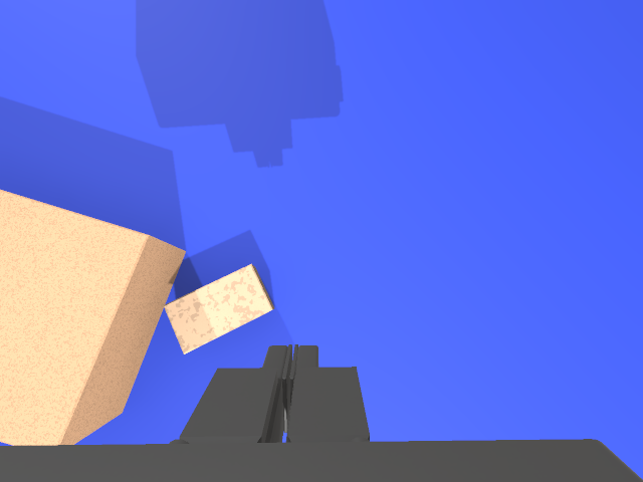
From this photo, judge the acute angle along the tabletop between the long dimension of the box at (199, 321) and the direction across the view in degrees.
Around 27 deg.
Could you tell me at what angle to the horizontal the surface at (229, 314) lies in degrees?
Around 0 deg.
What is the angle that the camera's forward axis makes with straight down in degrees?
Around 12 deg.
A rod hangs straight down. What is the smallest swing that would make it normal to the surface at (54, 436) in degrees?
Around 1 deg.
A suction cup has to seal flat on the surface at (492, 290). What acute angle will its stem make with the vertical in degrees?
Around 0 deg.
